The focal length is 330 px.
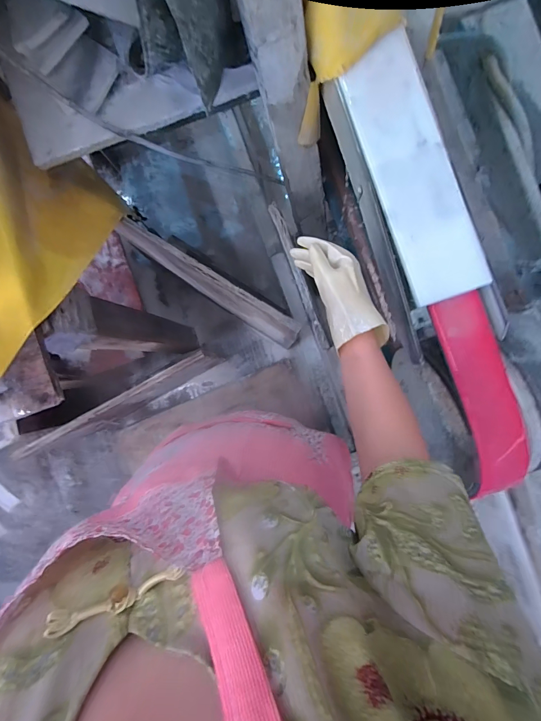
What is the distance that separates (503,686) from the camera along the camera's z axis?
0.441ft

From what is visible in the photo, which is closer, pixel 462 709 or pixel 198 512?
pixel 462 709

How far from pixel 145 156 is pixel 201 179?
24.1 cm

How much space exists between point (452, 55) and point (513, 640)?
1.531m

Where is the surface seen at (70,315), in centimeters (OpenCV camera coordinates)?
(-32.5, -7.4, 53.3)

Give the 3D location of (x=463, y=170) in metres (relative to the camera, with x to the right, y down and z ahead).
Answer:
(0.730, -0.722, 1.244)

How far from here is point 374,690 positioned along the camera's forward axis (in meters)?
0.134

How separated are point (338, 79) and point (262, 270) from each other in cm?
78.7

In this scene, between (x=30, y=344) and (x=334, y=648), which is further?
(x=30, y=344)

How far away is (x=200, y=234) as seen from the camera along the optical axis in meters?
1.261

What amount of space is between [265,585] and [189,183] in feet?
4.574

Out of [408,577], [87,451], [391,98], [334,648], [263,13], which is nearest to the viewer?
[334,648]

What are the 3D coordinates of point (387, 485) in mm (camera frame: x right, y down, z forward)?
(102, 109, 286)

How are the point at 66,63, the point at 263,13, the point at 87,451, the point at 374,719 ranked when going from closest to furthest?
the point at 374,719
the point at 263,13
the point at 66,63
the point at 87,451

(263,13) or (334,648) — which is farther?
(263,13)

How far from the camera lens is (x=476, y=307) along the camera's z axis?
1.440 feet

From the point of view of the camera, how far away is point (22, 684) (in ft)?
0.527

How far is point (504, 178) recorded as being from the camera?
104.2 centimetres

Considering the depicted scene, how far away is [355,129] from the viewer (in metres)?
0.449

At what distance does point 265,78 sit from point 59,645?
606mm

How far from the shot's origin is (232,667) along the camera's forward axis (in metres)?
0.148

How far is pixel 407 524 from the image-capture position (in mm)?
228

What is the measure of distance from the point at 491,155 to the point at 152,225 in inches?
46.62
